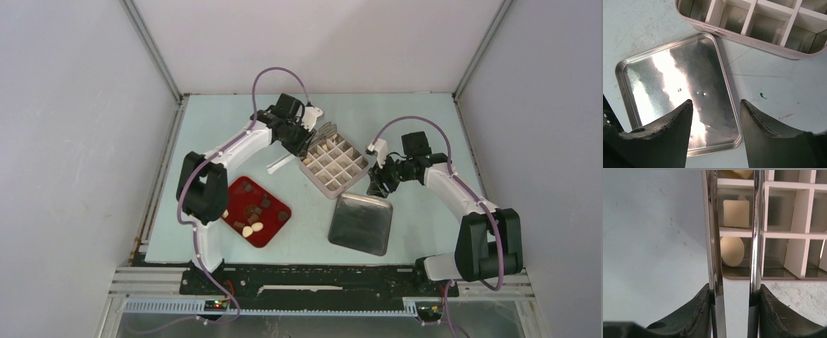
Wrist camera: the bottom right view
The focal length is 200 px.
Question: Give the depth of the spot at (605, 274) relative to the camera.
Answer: 25.8 cm

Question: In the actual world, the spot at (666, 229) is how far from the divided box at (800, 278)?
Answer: 16.1 cm

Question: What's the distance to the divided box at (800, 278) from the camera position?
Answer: 19.4 cm

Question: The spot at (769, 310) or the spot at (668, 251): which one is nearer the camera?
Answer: the spot at (769, 310)

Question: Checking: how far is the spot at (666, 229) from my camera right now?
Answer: 24.3 cm

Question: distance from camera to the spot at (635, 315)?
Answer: 26.8 cm

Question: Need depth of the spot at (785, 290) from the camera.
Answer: 25.1 cm

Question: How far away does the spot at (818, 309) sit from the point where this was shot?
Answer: 25.4 cm

